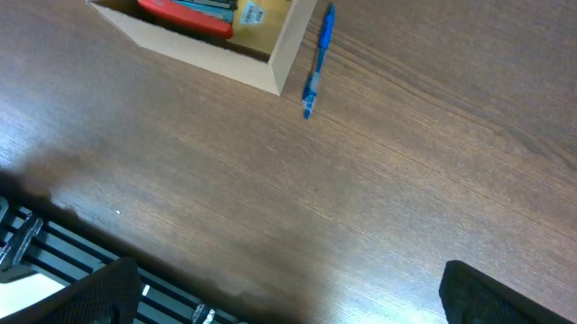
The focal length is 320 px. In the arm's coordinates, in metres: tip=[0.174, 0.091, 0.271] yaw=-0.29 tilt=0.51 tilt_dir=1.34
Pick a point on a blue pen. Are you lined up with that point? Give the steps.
Blue pen: at (328, 23)
Where the gripper would land: (300, 206)
Error right in the image ≈ 0.033 m
Error up in the image ≈ 0.221 m
Image right, in the arm's axes = (cos(yaw), sin(yaw)) = (cos(-0.29), sin(-0.29)) = (0.958, -0.286)
Image up, in the arm's axes = (-sin(yaw), cos(yaw)) = (0.286, 0.958)
Move = error right * image right + error up * image up = 0.033 * (0.958, -0.286) + 0.221 * (0.286, 0.958) = (0.095, 0.202) m
New position = tip + move = (0.174, 0.091) + (0.095, 0.202) = (0.269, 0.293) m
Distance to move = sqrt(0.095^2 + 0.202^2) = 0.223 m
Lined up (within 0.02 m)? 0.223 >= 0.02, so no
